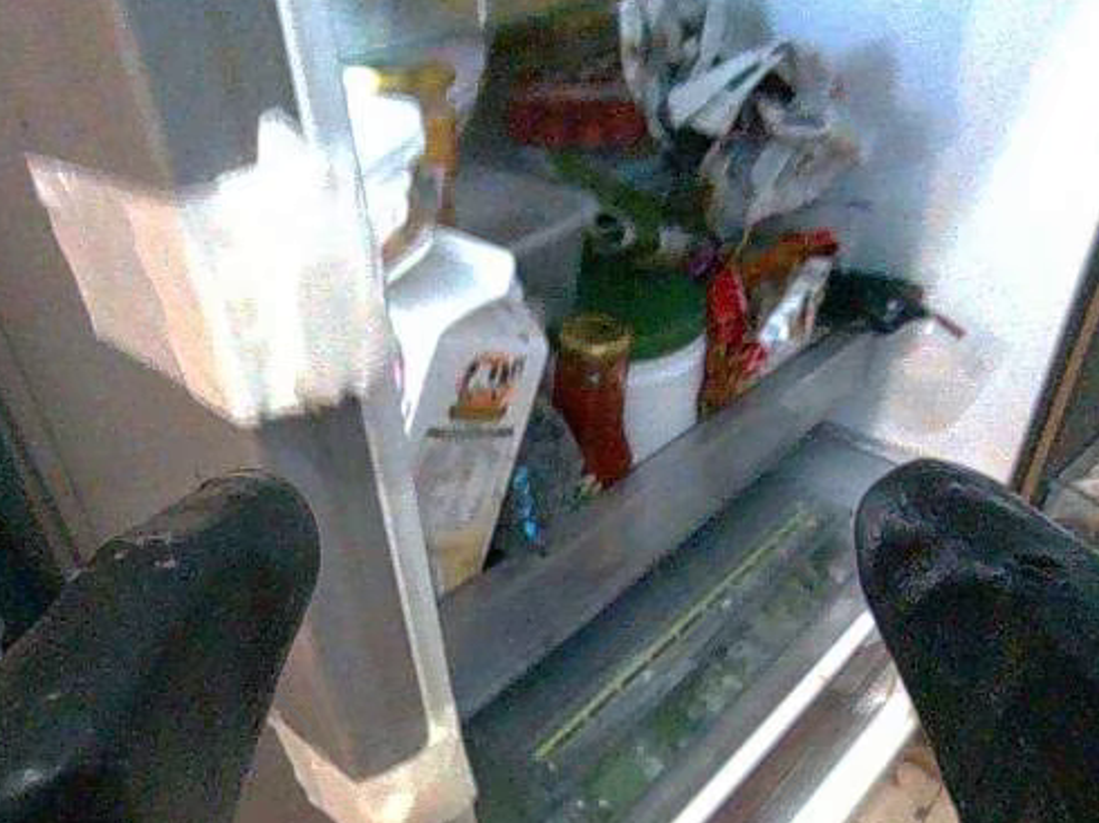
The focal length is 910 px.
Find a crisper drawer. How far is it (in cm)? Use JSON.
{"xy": [608, 756], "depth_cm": 50.9}
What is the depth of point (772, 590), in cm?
60.0
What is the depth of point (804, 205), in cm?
58.0
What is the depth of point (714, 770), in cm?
50.0
